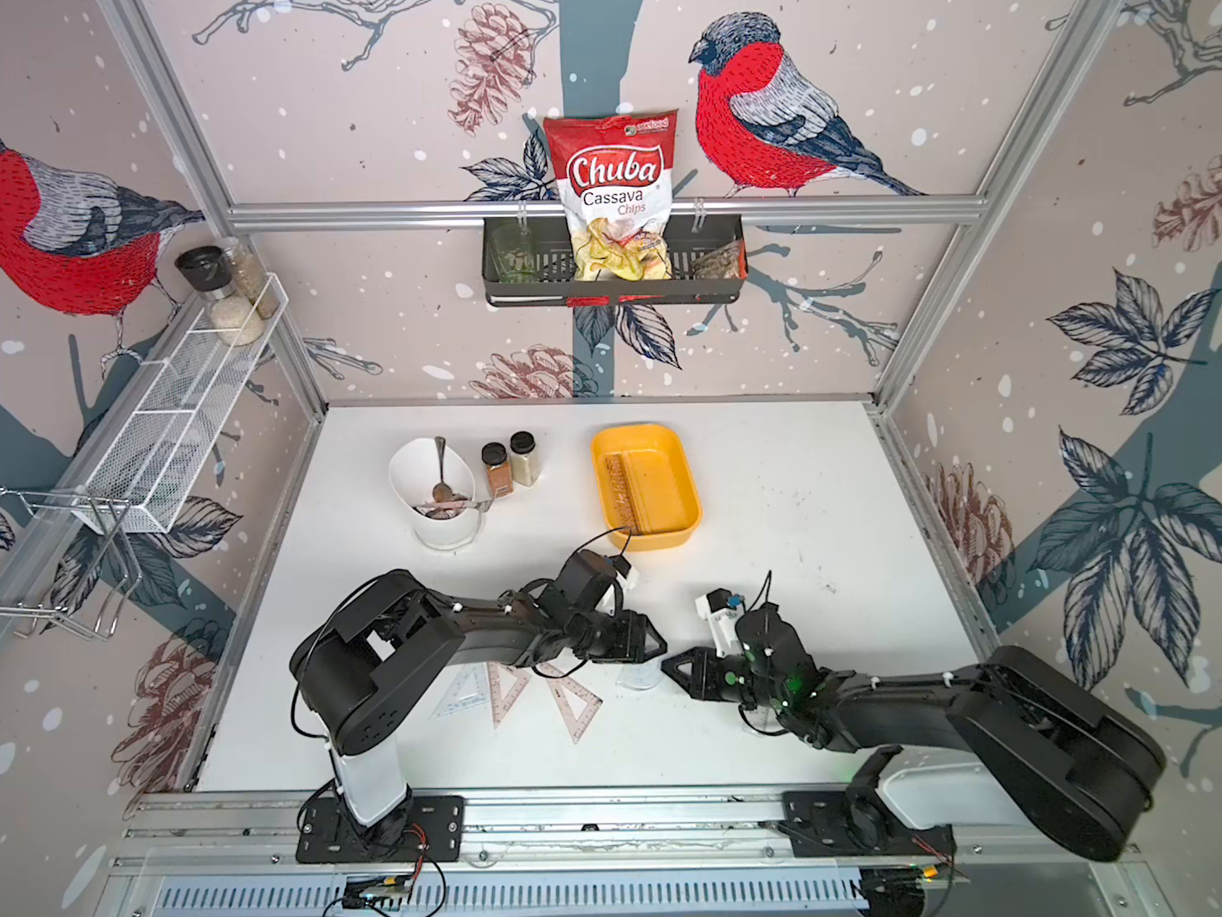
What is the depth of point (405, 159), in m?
0.911
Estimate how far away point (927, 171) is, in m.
0.923
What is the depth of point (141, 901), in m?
0.708
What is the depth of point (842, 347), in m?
1.203
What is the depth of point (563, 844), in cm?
73.6
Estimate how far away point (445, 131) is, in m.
0.883
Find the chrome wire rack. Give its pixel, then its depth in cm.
(46, 557), 59.7 cm
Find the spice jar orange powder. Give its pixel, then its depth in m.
(500, 474), 1.040 m
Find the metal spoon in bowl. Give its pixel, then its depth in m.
(442, 492), 1.030 m
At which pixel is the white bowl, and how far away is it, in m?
(413, 465), 0.916 m
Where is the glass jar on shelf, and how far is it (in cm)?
(250, 275), 86.1 cm
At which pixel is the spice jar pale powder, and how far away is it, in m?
(525, 459), 1.038 m
